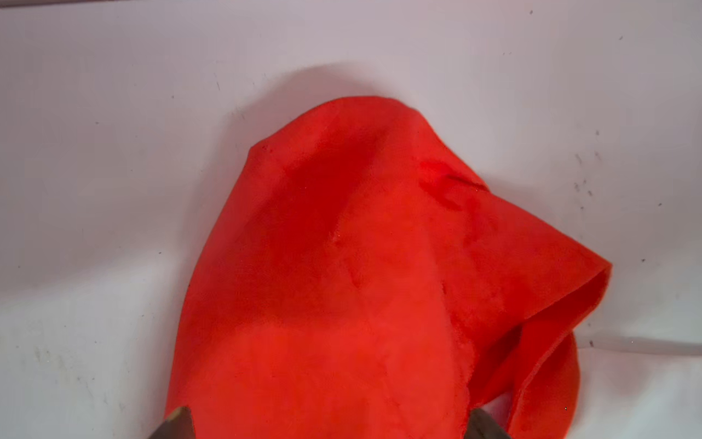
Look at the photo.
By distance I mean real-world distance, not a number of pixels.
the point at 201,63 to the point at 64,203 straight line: 9.9 cm.
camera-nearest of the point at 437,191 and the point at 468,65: The point at 437,191.
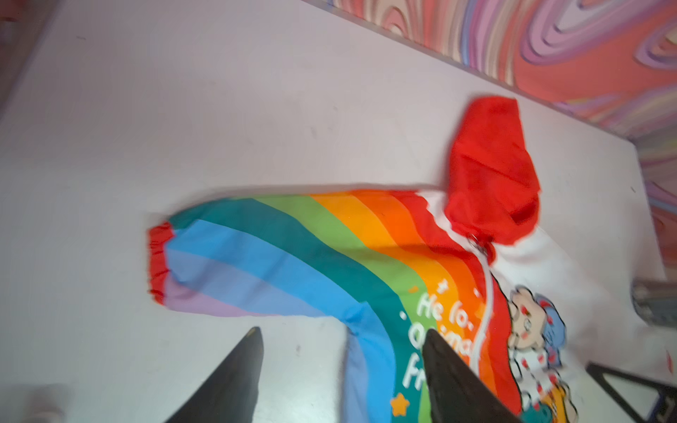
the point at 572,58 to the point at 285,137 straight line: 57.1 cm.
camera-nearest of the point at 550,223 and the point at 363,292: The point at 363,292.
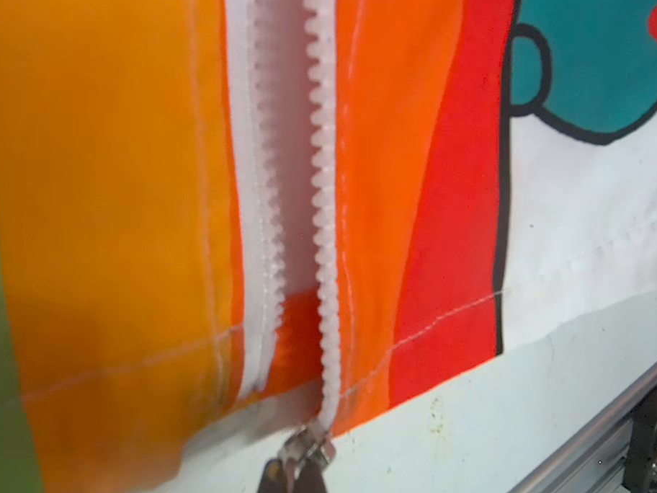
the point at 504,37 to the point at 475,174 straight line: 3.0 cm.
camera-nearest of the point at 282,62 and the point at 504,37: The point at 282,62.
